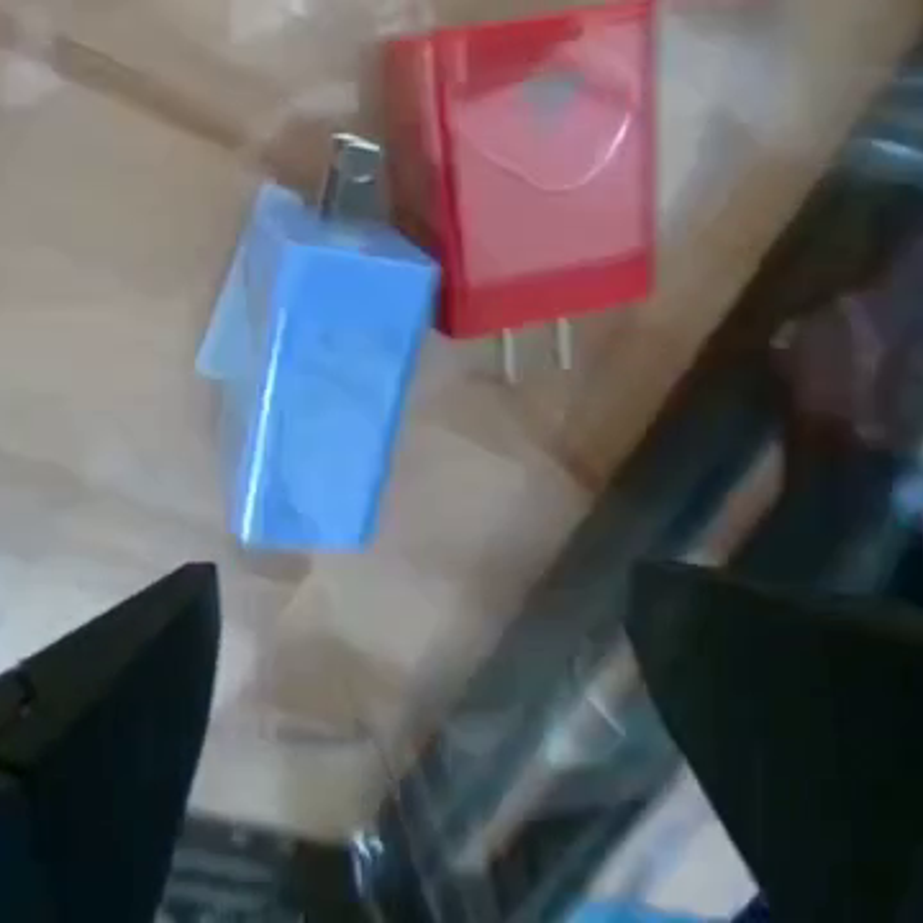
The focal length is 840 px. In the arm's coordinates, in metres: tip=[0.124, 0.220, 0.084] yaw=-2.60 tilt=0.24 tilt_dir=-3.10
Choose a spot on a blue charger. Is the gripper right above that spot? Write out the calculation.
Blue charger: at (321, 319)
Going straight down, the gripper lands at: (362, 447)
Offset right in the image: about -0.008 m
Offset up in the image: about 0.024 m
Image right, in the arm's axes = (cos(yaw), sin(yaw)) = (cos(-2.60), sin(-2.60)) = (-0.857, -0.516)
Image up, in the arm's axes = (-sin(yaw), cos(yaw)) = (0.516, -0.857)
Move = offset right * image right + offset up * image up = -0.008 * (-0.857, -0.516) + 0.024 * (0.516, -0.857) = (0.019, -0.016) m
Goal = tip + move = (0.124, 0.220) + (0.019, -0.016) = (0.143, 0.204) m
Length of the move = sqrt(0.019^2 + (-0.016)^2) = 0.025 m
Lined up (within 0.02 m)? 0.025 >= 0.02, so no
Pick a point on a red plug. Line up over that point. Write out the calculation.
Red plug: at (521, 98)
Going straight down, the gripper lands at: (362, 447)
Offset right in the image: about 0.035 m
Offset up in the image: about 0.056 m
Image right, in the arm's axes = (cos(yaw), sin(yaw)) = (cos(-2.60), sin(-2.60)) = (-0.857, -0.516)
Image up, in the arm's axes = (-sin(yaw), cos(yaw)) = (0.516, -0.857)
Move = offset right * image right + offset up * image up = 0.035 * (-0.857, -0.516) + 0.056 * (0.516, -0.857) = (-0.001, -0.066) m
Goal = tip + move = (0.124, 0.220) + (-0.001, -0.066) = (0.123, 0.154) m
Length of the move = sqrt((-0.001)^2 + (-0.066)^2) = 0.066 m
Lined up before the move (within 0.02 m)? 0.066 >= 0.02, so no
